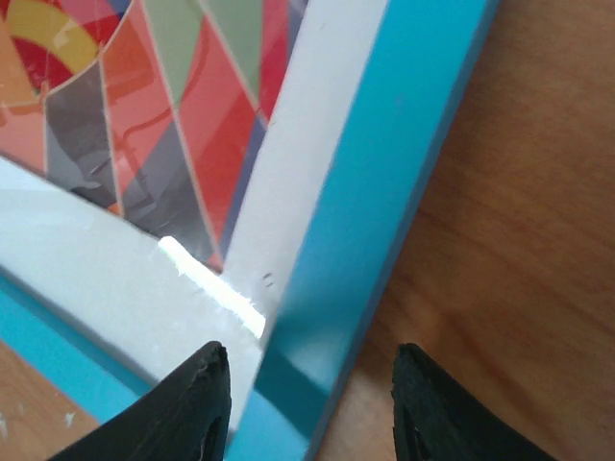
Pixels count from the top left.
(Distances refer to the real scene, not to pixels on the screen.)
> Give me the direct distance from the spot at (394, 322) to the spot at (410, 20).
Approx. 7.7 centimeters
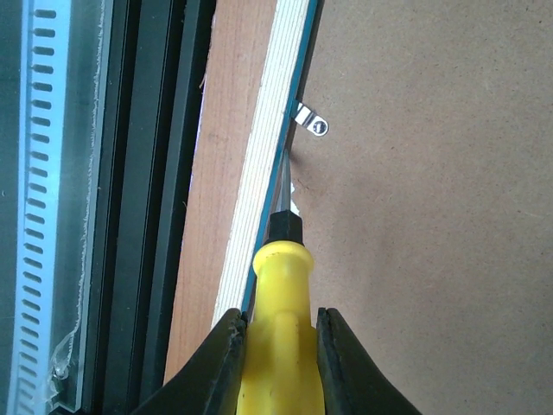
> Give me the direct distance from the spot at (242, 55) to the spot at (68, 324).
Approx. 21.3 centimeters
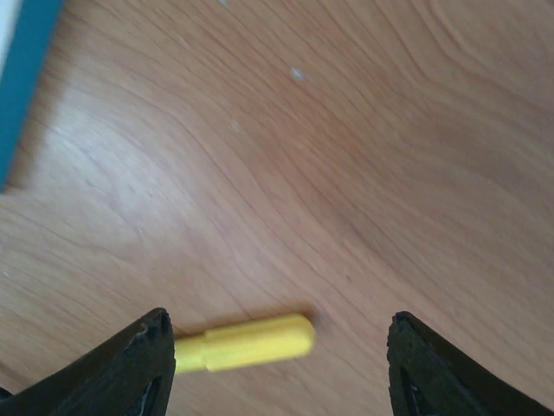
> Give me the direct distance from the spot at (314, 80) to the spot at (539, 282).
Approx. 14.2 centimeters
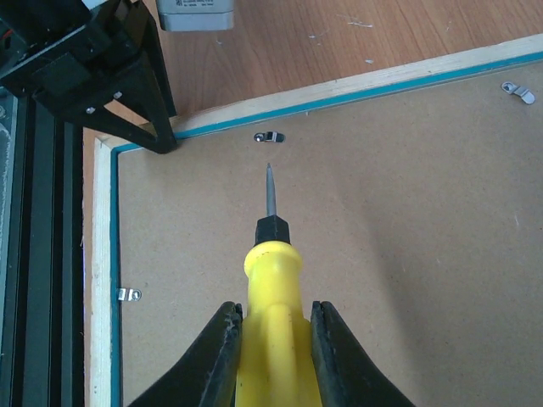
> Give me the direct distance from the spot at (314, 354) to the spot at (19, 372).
Approx. 25.8 centimeters
